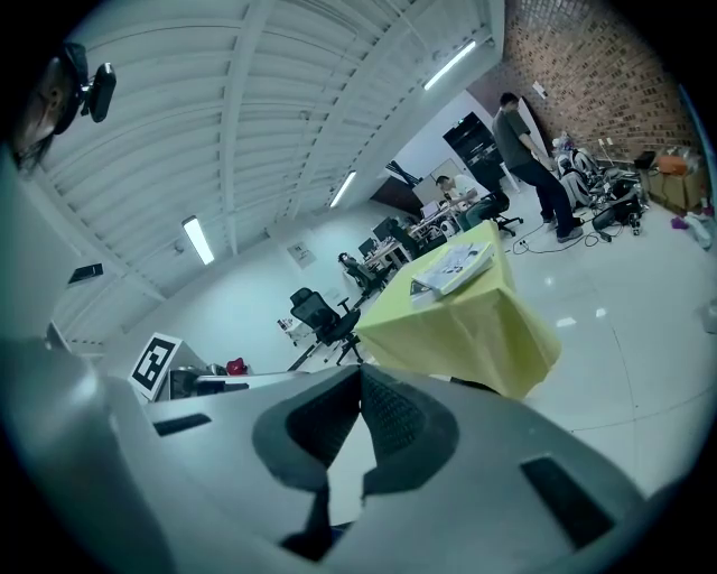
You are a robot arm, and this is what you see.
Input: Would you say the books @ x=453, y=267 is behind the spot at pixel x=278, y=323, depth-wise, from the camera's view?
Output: no
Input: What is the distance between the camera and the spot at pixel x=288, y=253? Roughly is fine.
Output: Close to 3.8 m.
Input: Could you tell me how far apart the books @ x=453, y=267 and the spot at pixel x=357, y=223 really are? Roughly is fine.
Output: It comes to 5.0 m.
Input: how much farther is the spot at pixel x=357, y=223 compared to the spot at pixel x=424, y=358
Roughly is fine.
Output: The spot at pixel x=357, y=223 is 4.6 m farther back.
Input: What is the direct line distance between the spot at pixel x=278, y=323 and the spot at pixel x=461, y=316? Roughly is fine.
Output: It's about 3.5 m.
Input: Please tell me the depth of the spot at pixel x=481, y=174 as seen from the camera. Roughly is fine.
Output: Depth: 1.8 m.
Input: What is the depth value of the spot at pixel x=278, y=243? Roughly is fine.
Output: Close to 3.7 m.
